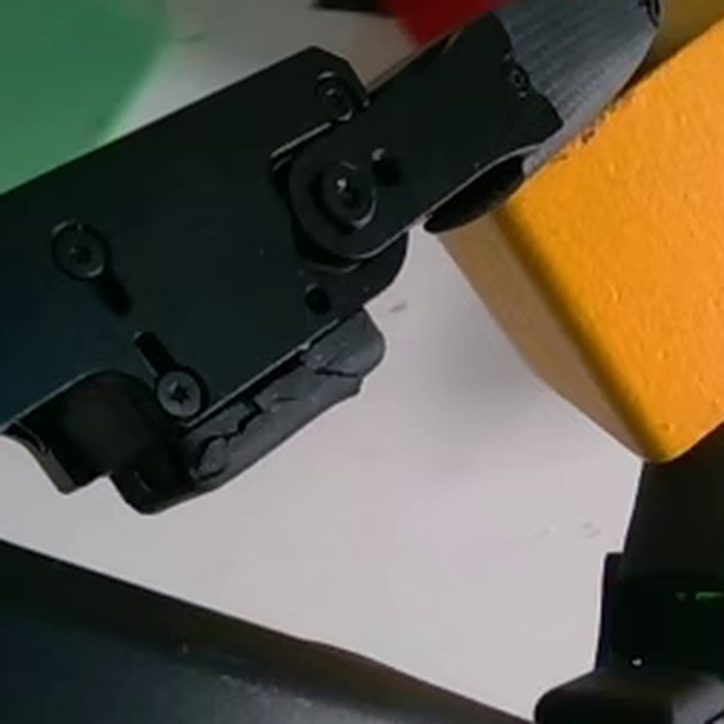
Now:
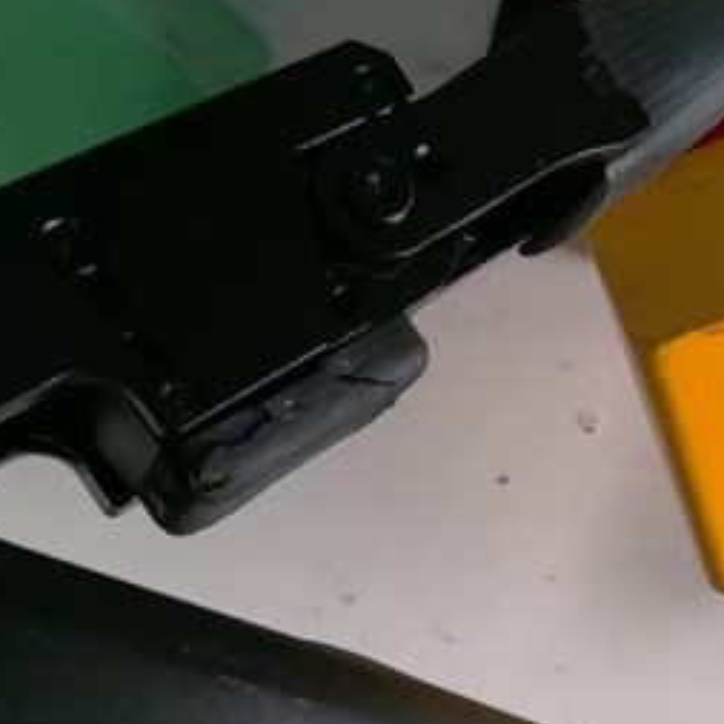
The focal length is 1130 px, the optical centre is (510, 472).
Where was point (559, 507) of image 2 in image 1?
[445, 321]
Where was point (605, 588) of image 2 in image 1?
[493, 384]
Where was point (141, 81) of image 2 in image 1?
[79, 14]
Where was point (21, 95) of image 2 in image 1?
out of view
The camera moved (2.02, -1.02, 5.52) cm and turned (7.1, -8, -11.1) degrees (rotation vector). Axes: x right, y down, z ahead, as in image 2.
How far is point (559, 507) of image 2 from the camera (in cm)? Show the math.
In image 1: (445, 321)
Lens distortion: small
Corrected for the turn = (445, 321) rotated by (-7.1, 8, 11.1) degrees = (619, 467)
Disparity in x = 619 - 559 = 60 px
Pixels from centre = 619 - 510 = 109 px
Depth = (focal length · move right - pixels from centre · move ahead) / disparity = (1130 · 2.02 - 109 · 5.52) / 60 = (2282.6 - 601.68) / 60 = 1680.92 / 60 = 28.0 cm
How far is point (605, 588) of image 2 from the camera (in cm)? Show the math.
In image 1: (493, 384)
Lens distortion: small
Corrected for the turn = (493, 384) rotated by (-7.1, 8, 11.1) degrees = (654, 537)
Disparity in y = 537 - 588 = -51 px
Pixels from centre = 537 - 472 = 65 px
Depth = (focal length · move down - pixels from centre · move ahead) / disparity = (1130 · (-1.02) - 65 · 5.52) / (-51) = (-1152.6 - 358.8) / (-51) = -1511.4 / (-51) = 29.6 cm
